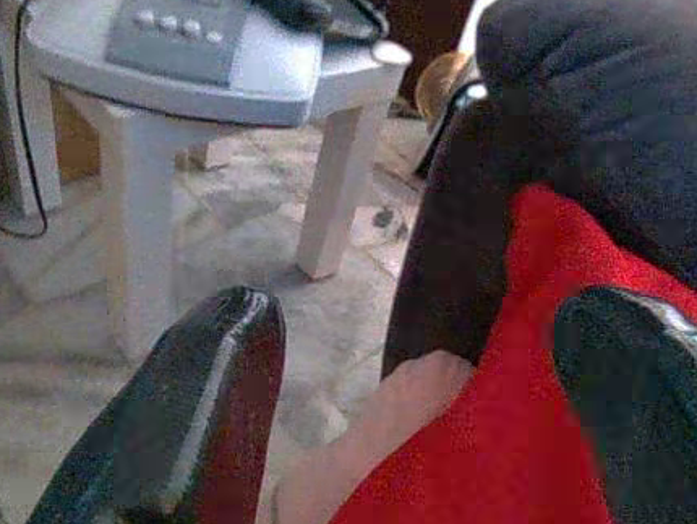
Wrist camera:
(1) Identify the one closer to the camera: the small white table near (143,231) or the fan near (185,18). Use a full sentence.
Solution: Between the small white table near (143,231) and the fan near (185,18), the one closer to the camera is the fan.
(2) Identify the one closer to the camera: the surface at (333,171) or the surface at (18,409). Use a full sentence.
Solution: Between the surface at (333,171) and the surface at (18,409), the one closer to the camera is the surface at (18,409).
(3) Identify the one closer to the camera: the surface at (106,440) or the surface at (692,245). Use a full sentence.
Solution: Between the surface at (106,440) and the surface at (692,245), the one closer to the camera is the surface at (106,440).
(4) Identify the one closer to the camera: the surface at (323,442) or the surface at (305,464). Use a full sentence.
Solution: Between the surface at (323,442) and the surface at (305,464), the one closer to the camera is the surface at (305,464).
